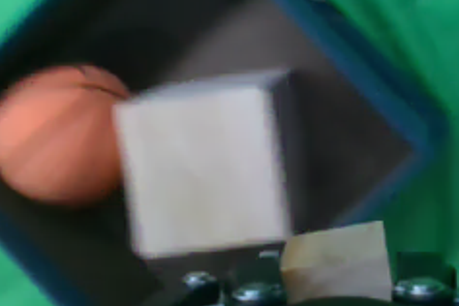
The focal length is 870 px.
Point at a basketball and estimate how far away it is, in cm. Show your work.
Position in the image: (49, 136)
Opposite edges: (47, 204), (61, 66)
Apparent span = √((61 - 47)² + (204 - 66)²) = 139 px
Real span ≈ 5.6 cm
Depth = focal length · real span / apparent span = 870 · 5.6 / 139 = 35.1 cm
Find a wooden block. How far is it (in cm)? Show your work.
Position in the image: (206, 167)
Opposite edges: (124, 176), (281, 155)
Apparent span = √((281 - 124)² + (176 - 155)²) = 158 px
Real span ≈ 6.2 cm
Depth = focal length · real span / apparent span = 870 · 6.2 / 158 = 34.1 cm
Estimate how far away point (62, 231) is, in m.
0.370
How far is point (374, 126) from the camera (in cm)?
38.9
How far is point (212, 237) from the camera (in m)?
0.335
